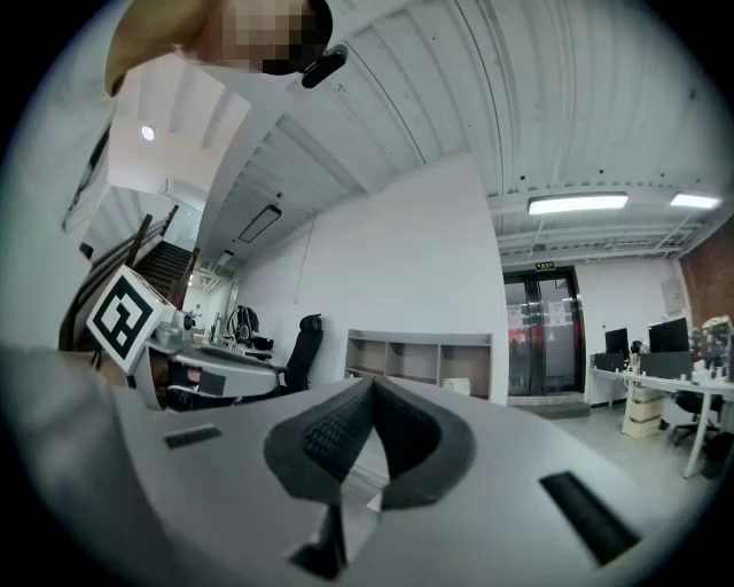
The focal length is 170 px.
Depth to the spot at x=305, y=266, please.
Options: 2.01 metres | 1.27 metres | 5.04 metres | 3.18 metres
2.01 metres
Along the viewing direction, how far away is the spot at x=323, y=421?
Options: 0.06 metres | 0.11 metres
0.06 metres
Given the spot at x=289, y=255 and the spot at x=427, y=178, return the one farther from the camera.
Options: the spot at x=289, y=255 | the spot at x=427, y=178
the spot at x=289, y=255
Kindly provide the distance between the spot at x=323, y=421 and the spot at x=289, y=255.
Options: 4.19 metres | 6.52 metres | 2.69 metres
2.69 metres
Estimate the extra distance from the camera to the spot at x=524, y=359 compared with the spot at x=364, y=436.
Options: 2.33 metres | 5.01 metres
2.33 metres
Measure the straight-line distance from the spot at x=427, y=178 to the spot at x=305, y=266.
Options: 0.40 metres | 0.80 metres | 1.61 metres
1.61 metres
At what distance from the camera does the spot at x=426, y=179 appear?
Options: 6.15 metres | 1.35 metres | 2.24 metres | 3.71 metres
1.35 metres
